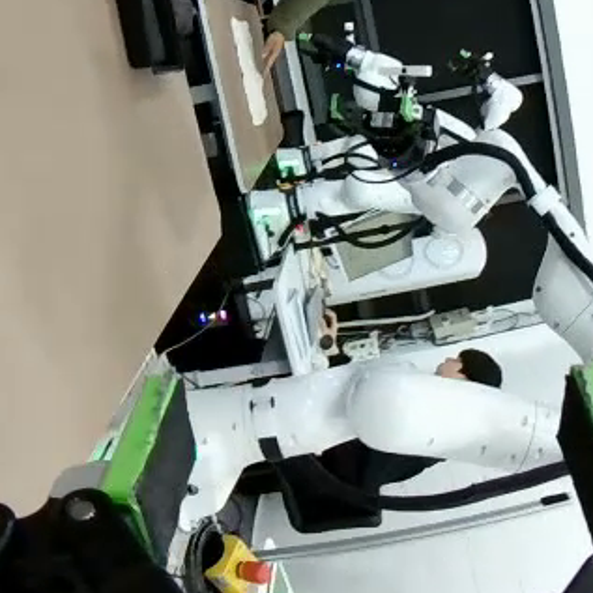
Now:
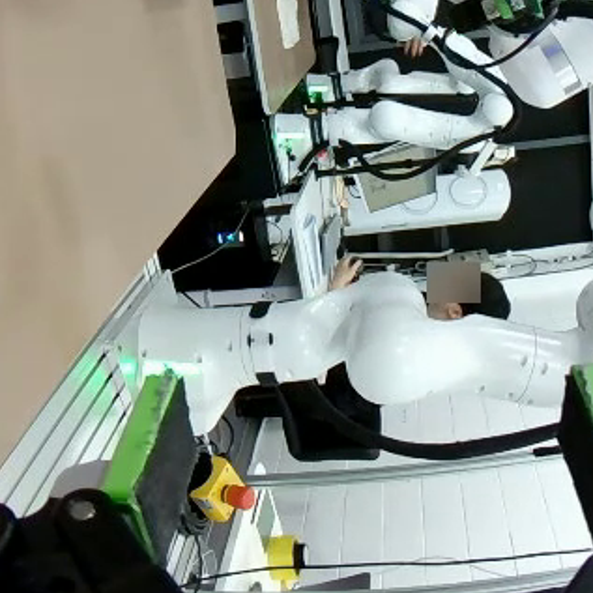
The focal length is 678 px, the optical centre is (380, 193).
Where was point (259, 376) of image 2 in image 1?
[262, 444]
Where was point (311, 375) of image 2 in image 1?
[312, 443]
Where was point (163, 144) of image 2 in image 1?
[156, 231]
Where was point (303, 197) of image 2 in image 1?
[284, 271]
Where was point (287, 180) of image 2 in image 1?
[267, 256]
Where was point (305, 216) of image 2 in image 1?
[288, 289]
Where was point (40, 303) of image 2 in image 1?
[57, 394]
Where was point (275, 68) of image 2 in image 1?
[247, 146]
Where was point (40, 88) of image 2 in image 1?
[40, 183]
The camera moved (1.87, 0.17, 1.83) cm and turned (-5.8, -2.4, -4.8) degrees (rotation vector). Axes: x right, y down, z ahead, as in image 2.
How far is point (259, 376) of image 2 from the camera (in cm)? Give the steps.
Same point in image 1: (262, 444)
Lens distortion: too large to triangulate
Depth by eye ≈ 89.2 cm
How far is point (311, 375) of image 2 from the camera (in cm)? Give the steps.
Same point in image 1: (312, 443)
Lens distortion: too large to triangulate
Depth by eye ≈ 88.6 cm
